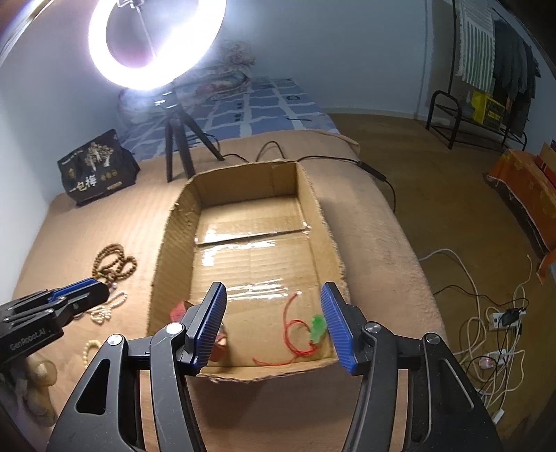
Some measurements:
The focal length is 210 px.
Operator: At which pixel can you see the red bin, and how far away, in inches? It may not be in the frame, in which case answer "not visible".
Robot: not visible
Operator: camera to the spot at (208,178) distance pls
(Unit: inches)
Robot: Roughly 11.8 inches.
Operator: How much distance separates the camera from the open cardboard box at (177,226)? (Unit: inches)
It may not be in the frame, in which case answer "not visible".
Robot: About 10.0 inches from the camera.
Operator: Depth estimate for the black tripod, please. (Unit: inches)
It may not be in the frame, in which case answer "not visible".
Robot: Approximately 13.0 inches.
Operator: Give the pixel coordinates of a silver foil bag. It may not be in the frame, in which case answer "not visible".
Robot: not visible
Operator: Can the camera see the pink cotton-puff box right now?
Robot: No
